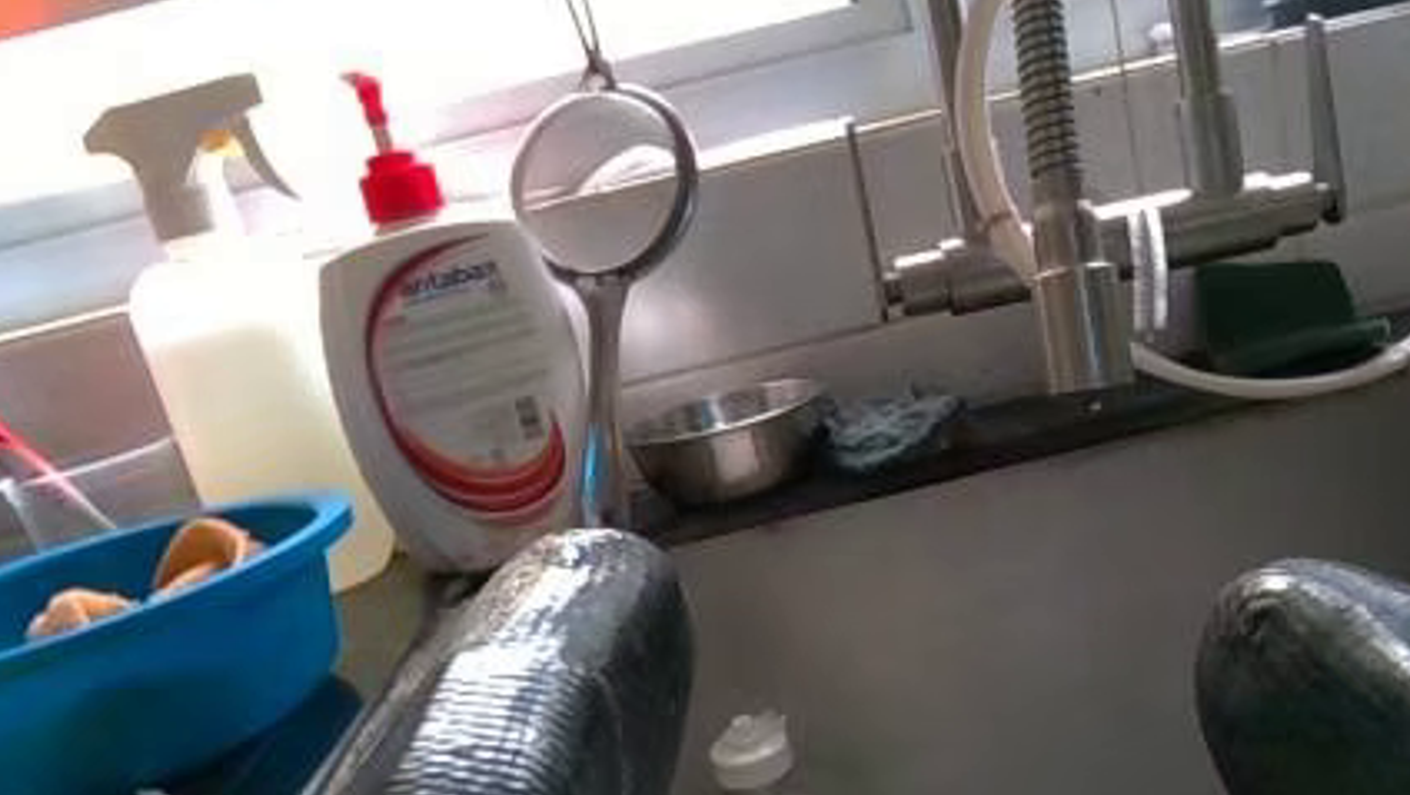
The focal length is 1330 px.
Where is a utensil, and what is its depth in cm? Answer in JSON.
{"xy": [739, 444], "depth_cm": 52.1}
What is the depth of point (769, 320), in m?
0.558
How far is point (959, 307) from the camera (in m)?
0.531
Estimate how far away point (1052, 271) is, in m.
0.338
